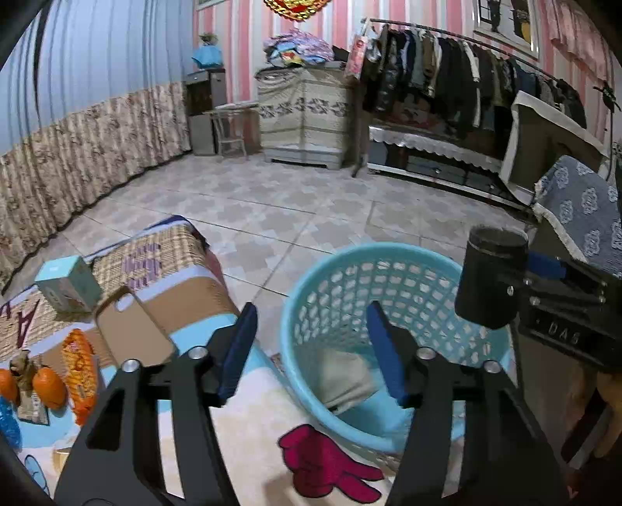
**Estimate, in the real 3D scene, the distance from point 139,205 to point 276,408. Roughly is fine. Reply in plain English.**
Going straight from point 139,205 to point 276,408 covers 1979mm.

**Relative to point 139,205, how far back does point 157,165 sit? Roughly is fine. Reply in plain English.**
Point 157,165 sits deeper in the scene than point 139,205, by 826mm.

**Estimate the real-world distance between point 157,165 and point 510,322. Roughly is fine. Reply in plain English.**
Taking depth into account, point 157,165 and point 510,322 are 3199mm apart.

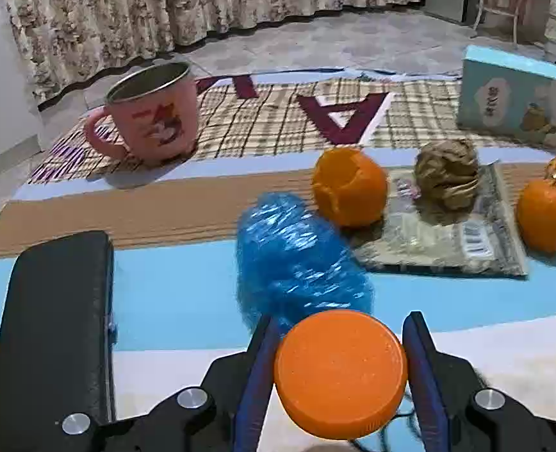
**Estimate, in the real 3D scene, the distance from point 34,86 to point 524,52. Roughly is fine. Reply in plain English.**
Going straight from point 34,86 to point 524,52 covers 2813mm.

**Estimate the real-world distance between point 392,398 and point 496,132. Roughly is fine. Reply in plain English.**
Taking depth into account, point 392,398 and point 496,132 are 328mm apart.

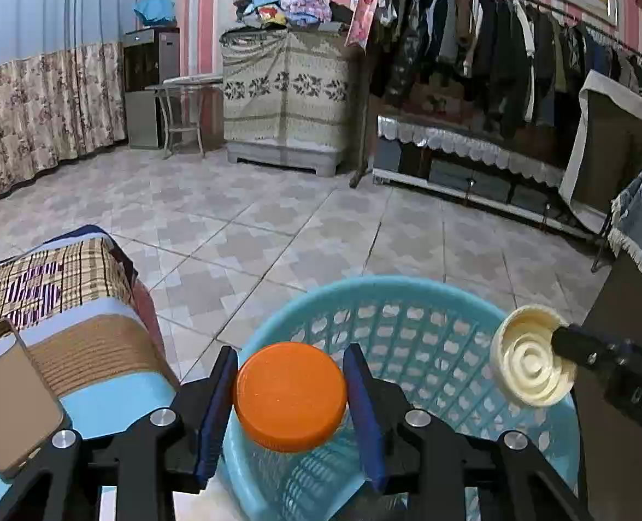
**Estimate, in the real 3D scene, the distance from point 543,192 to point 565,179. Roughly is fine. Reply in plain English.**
Going straight from point 543,192 to point 565,179 covers 215mm.

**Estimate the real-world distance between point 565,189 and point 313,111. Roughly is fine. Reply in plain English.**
Taking depth into account, point 565,189 and point 313,111 are 1492mm apart.

